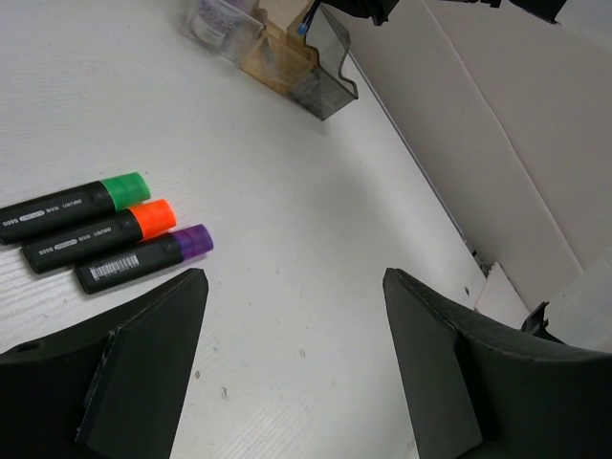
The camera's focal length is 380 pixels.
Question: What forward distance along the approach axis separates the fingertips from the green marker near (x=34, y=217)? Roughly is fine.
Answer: Still 82 mm.

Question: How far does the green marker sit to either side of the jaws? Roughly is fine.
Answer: 175 mm left or so.

